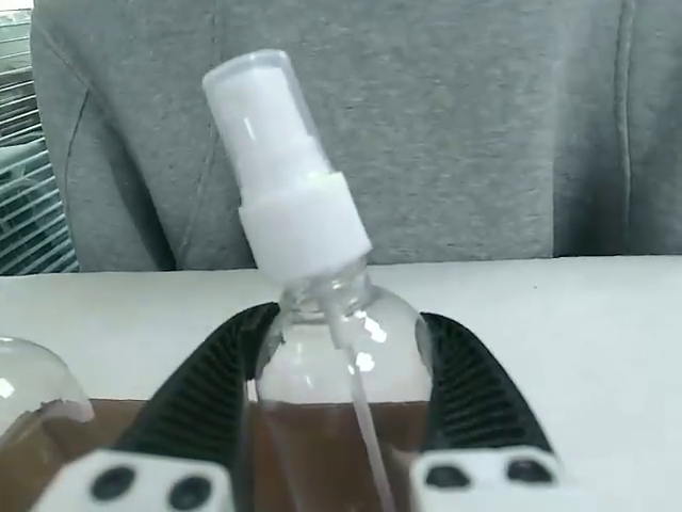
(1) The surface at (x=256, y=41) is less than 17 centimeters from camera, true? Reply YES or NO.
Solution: NO
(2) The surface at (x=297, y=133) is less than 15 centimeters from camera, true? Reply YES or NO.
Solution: YES
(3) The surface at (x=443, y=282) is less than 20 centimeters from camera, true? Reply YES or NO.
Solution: NO
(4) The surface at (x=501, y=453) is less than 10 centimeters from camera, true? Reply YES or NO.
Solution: YES
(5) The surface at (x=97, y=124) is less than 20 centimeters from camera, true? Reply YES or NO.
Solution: NO
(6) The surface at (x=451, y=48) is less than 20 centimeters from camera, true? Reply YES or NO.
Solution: NO
